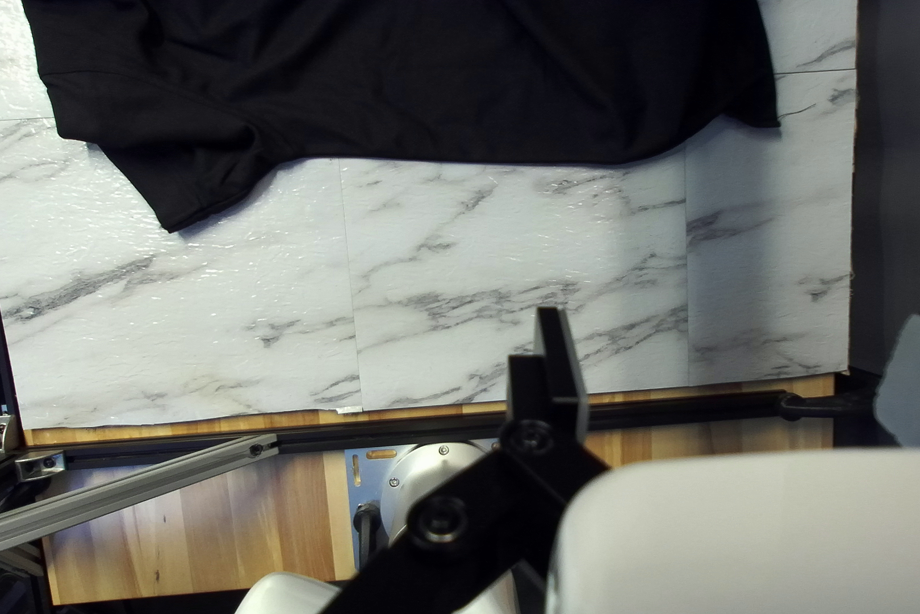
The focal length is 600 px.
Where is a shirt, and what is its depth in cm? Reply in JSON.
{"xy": [460, 79], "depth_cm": 51.8}
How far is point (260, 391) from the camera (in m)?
0.55
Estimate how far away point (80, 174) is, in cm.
51.5
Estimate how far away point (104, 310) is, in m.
0.54
